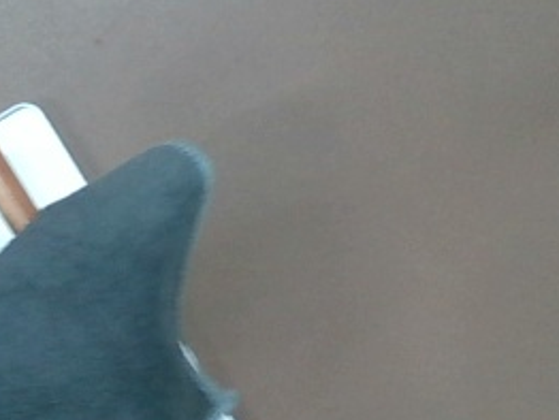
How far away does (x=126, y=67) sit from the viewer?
0.428 m

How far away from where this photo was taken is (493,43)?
486 millimetres

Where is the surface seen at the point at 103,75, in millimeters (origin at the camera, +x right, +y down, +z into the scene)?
(-92, -70, 425)

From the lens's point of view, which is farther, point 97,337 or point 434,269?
point 434,269

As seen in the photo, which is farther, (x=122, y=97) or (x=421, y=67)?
(x=421, y=67)

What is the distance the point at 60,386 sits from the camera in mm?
284

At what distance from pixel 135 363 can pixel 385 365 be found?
22.4 centimetres

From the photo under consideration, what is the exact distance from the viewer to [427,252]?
1.608 feet

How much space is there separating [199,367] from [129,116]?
0.473 ft

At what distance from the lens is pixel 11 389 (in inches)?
10.90

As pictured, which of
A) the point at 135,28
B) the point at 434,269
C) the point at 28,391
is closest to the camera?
the point at 28,391

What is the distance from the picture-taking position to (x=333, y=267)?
47.5 centimetres

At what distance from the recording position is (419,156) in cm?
48.1

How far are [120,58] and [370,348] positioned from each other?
0.712ft

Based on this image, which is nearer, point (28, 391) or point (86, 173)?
point (28, 391)

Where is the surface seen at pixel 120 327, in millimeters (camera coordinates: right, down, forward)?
(-59, 43, 299)

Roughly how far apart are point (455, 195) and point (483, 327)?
0.268ft

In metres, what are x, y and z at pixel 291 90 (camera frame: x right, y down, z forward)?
(0.005, -0.065, 0.455)

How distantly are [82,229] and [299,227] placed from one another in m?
0.180

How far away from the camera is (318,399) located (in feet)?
1.582

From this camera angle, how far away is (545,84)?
19.61 inches

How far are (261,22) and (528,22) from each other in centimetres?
15.6

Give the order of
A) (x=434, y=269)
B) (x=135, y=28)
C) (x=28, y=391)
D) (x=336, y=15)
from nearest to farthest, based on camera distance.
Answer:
1. (x=28, y=391)
2. (x=135, y=28)
3. (x=336, y=15)
4. (x=434, y=269)
